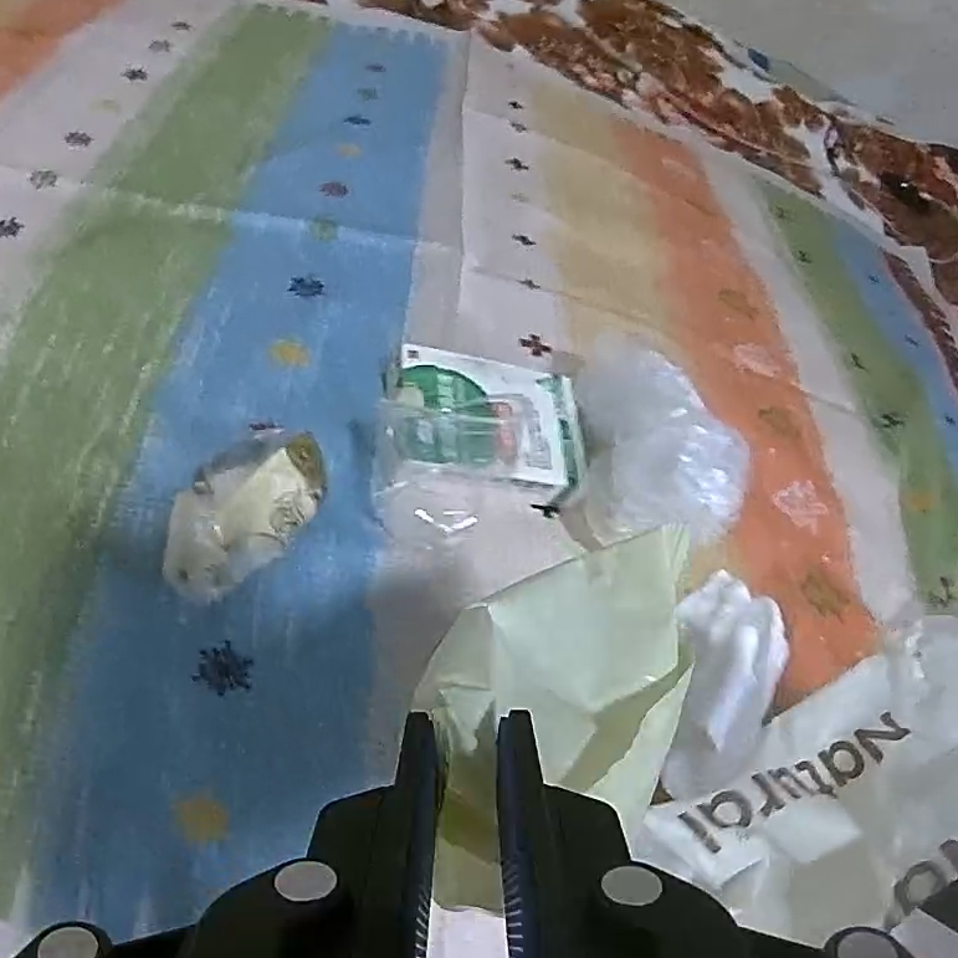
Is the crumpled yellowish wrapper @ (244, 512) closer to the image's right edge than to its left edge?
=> no
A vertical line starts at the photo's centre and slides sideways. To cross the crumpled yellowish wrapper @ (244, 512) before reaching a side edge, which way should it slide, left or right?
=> left
